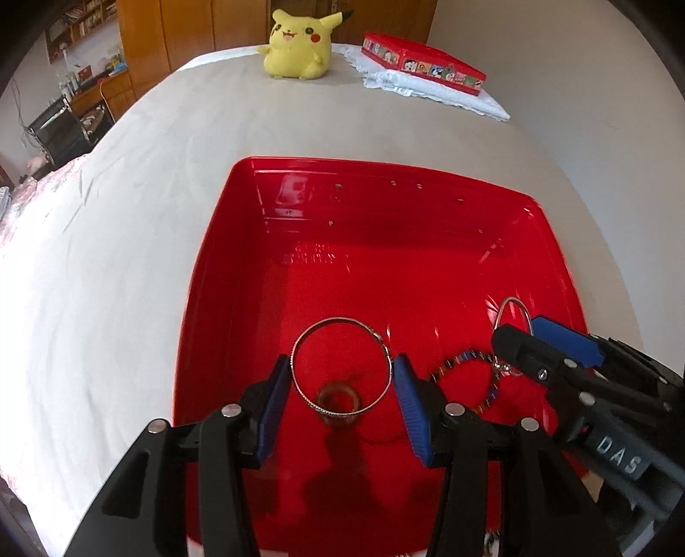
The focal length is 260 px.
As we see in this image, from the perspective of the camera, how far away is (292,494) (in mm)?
128

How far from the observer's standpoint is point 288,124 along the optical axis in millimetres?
289

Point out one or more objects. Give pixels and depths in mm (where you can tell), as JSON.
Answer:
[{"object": "bed", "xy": [107, 223]}, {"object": "silver hoop", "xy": [341, 366]}, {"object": "red tray", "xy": [205, 274], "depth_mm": 123}, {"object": "small brown ring", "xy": [338, 398]}]

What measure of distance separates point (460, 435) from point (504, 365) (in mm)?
147

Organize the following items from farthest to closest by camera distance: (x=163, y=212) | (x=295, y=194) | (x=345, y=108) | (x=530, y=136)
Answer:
(x=530, y=136) > (x=345, y=108) > (x=163, y=212) > (x=295, y=194)

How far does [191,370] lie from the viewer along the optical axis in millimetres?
105

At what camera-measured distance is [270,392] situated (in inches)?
3.47

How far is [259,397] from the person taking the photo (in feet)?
0.276

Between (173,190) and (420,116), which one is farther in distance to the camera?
(420,116)

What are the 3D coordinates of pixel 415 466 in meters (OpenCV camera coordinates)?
(0.049, 0.117, 0.143)

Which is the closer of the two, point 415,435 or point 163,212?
point 415,435

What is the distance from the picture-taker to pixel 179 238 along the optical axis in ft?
0.647

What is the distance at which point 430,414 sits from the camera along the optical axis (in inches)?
2.96

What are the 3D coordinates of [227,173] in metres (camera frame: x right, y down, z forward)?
(-0.121, -0.124, 0.237)

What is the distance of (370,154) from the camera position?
0.894ft

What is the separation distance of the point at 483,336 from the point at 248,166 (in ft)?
0.718

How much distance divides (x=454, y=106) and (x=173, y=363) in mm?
609

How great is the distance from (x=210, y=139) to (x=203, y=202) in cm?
12.4
